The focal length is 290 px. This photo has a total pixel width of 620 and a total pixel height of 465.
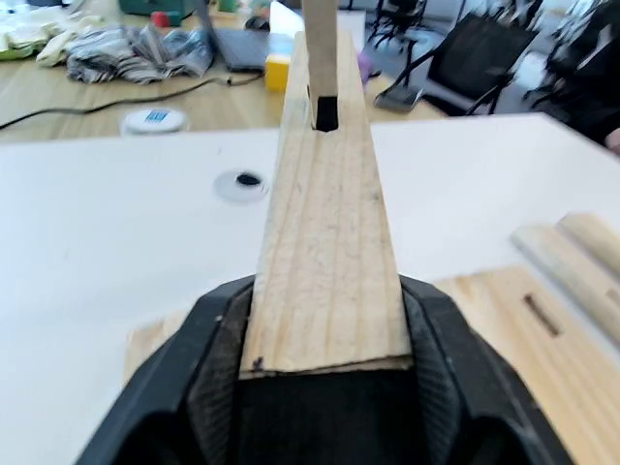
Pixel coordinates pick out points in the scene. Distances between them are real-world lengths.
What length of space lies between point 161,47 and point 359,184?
0.681 m

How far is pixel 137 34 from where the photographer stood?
56.8cm

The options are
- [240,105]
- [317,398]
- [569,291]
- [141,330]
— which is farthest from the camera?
[240,105]

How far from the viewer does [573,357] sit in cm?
19.7

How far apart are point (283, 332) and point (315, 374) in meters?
0.013

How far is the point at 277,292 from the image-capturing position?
82 millimetres

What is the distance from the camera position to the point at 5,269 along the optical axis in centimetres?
22.0

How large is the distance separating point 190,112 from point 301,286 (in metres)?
0.488

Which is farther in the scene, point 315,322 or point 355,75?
point 355,75

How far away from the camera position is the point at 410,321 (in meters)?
0.074

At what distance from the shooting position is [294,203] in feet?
0.331

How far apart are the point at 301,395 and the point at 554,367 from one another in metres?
0.202

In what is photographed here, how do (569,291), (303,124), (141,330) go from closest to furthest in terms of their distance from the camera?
1. (303,124)
2. (141,330)
3. (569,291)

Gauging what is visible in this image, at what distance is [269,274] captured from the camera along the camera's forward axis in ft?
0.280

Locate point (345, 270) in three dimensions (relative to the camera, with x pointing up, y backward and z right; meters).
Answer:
(-0.004, -0.086, 0.008)

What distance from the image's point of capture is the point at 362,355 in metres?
0.071

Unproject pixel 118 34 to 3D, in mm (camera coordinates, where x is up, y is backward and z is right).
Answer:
(421, -553, -382)

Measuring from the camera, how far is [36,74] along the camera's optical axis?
1.634 ft

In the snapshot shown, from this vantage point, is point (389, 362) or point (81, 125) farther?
point (81, 125)

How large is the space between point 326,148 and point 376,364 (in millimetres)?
82

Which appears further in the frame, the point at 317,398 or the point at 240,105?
the point at 240,105

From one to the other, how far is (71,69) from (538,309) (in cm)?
75.6

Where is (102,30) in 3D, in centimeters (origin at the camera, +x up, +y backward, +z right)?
(43.2, -55.6, -41.8)
